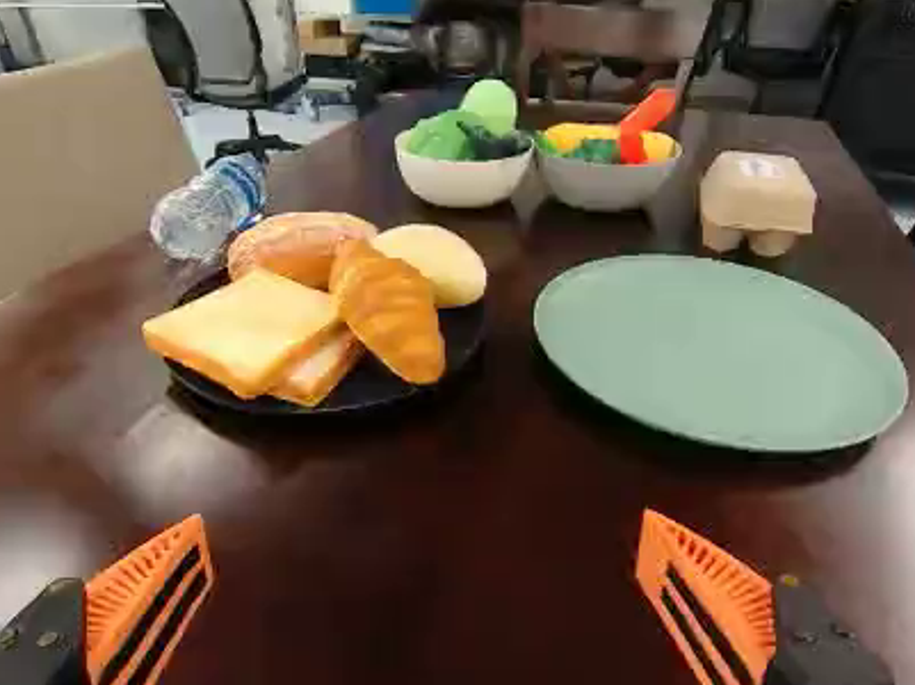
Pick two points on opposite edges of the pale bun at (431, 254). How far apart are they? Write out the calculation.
Actual size ~ 8.9 cm
Endpoints: (401, 226), (480, 299)
Size in pixels = sqrt((480 - 401)**2 + (299 - 226)**2) = 108 px
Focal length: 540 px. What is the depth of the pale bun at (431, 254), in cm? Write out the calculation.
Distance = focal length * actual size / size in pixels = 540 * 8.9 / 108 = 44.5 cm
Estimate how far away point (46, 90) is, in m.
0.72
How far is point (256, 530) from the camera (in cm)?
29.3
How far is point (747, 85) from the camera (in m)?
2.88
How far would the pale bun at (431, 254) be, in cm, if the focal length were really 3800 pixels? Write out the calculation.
Distance = focal length * actual size / size in pixels = 3800 * 8.9 / 108 = 313.1 cm
